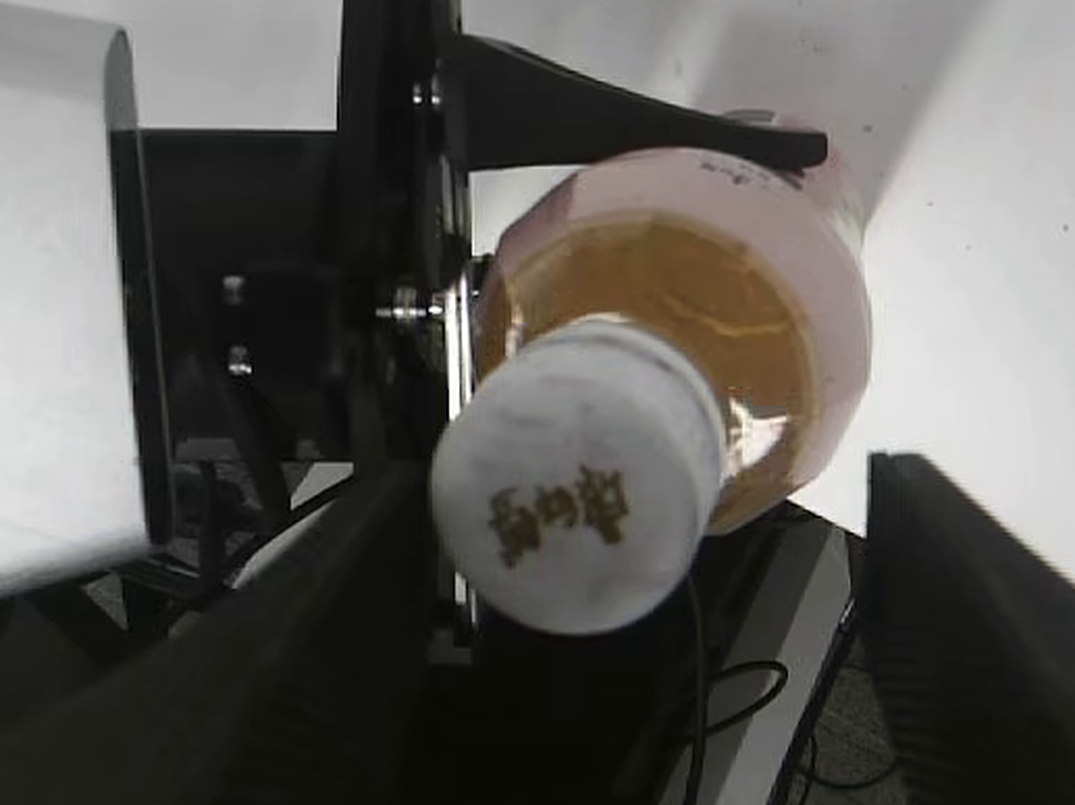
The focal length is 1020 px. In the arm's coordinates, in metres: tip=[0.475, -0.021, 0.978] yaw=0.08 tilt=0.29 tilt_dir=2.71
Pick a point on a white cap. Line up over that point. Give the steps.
White cap: pixel (581, 502)
Going straight down, the gripper lands at: (647, 531)
Offset right in the image ≈ -0.003 m
Offset up in the image ≈ 0.011 m
Image right, in the arm's axes = (cos(yaw), sin(yaw)) = (cos(0.08), sin(0.08)) = (0.997, 0.080)
Image up, in the arm's axes = (-sin(yaw), cos(yaw)) = (-0.080, 0.997)
Move = offset right × image right + offset up × image up = -0.003 × (0.997, 0.080) + 0.011 × (-0.080, 0.997) = (-0.004, 0.011) m
Target = tip + move = (0.475, -0.021) + (-0.004, 0.011) = (0.471, -0.010) m
Length of the move = √((-0.004)² + 0.011²) = 0.012 m
Already lined up (within 0.02 m)? 0.012 < 0.02, so yes
